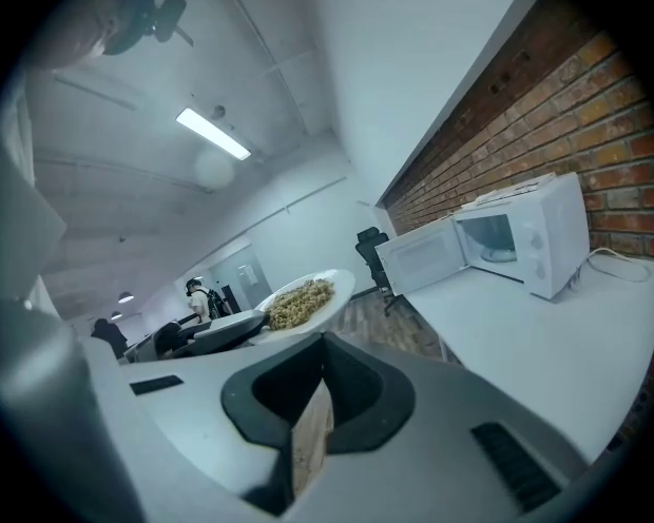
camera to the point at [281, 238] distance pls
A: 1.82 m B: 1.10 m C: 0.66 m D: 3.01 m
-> D
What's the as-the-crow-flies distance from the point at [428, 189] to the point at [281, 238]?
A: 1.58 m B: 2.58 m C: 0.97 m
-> B
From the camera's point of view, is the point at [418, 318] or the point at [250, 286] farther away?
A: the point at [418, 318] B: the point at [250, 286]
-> B
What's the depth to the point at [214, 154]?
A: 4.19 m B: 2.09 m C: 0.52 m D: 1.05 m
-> B
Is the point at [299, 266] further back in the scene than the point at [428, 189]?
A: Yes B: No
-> A
